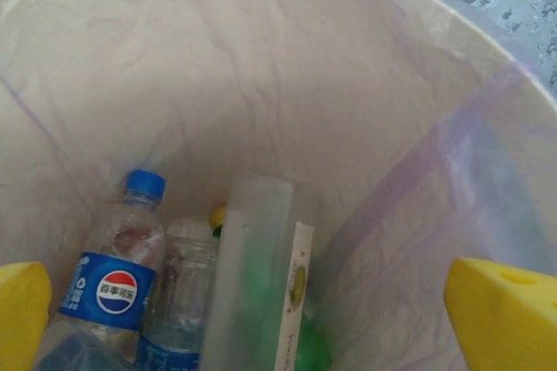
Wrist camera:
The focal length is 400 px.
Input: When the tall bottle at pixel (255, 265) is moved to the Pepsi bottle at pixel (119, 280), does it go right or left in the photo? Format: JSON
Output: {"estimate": "left"}
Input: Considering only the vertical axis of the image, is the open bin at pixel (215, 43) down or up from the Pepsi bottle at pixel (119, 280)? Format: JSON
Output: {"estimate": "up"}
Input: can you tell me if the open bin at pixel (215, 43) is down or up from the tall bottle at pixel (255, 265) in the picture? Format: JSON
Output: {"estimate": "up"}
